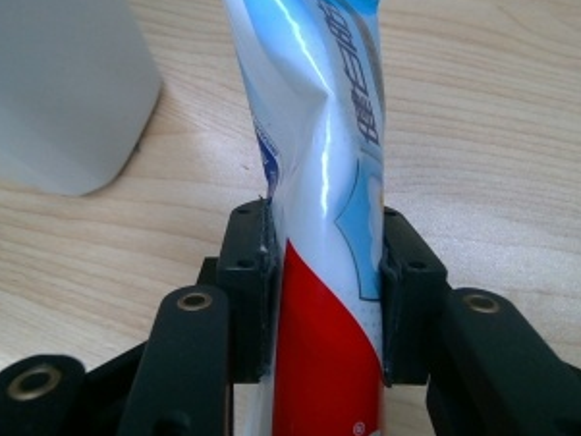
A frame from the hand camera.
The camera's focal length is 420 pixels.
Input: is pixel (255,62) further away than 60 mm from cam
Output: yep
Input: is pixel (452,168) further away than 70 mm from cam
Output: yep
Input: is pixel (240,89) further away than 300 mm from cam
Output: nope
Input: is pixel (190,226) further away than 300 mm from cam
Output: nope
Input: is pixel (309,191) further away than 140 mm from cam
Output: nope
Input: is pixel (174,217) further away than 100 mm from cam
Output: yep
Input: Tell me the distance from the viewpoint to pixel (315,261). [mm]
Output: 75 mm
